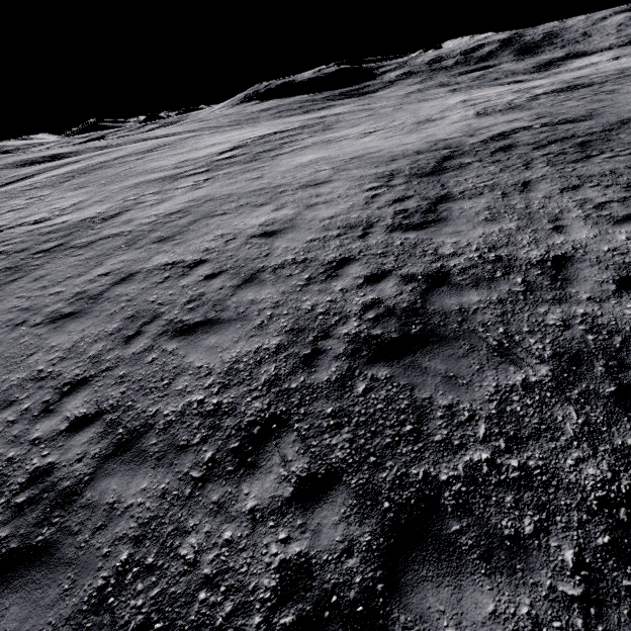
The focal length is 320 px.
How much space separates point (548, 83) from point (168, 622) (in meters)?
38.1

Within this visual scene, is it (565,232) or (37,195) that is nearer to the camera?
(565,232)

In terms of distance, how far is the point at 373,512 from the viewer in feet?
11.8

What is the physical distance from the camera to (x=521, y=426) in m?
3.96

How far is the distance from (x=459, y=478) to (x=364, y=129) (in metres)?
23.2

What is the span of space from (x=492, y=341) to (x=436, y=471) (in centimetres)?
225

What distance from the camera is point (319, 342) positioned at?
5615 mm

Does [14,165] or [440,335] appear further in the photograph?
[14,165]

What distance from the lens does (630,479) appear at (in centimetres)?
335

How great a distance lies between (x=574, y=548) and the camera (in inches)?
121

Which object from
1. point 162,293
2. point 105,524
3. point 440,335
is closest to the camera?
point 105,524

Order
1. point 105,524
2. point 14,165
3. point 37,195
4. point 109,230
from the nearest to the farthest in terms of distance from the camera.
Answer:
1. point 105,524
2. point 109,230
3. point 37,195
4. point 14,165

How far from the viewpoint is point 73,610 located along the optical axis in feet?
11.4

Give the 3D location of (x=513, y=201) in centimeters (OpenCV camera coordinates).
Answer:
(496, -286, 811)

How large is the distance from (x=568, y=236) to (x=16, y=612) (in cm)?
1005

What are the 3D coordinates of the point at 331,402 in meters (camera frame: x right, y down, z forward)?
(0.23, 1.27, 4.70)

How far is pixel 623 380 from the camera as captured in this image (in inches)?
161

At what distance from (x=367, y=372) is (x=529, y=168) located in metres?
9.03

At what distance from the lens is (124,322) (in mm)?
7394

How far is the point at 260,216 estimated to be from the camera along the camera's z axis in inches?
427

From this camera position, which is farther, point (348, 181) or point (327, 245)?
point (348, 181)

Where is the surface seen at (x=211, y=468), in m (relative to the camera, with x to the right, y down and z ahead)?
(-1.38, 2.04, 4.32)

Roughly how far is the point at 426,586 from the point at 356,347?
10.1 ft
